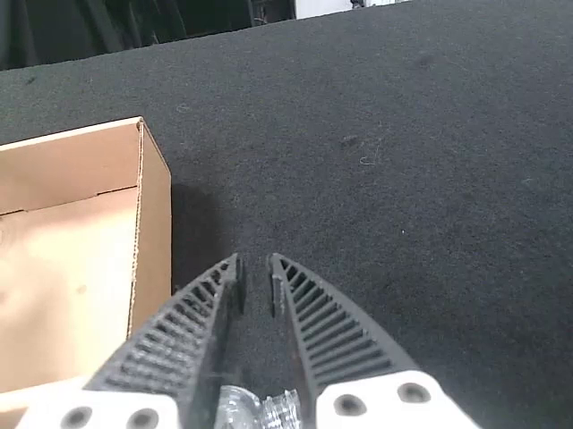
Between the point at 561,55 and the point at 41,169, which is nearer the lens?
The point at 41,169

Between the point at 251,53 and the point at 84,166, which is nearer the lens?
The point at 84,166

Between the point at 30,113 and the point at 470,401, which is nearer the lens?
The point at 470,401

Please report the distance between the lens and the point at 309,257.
Roughly 22.1 centimeters

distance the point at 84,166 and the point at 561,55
Roughly 34.0 centimeters

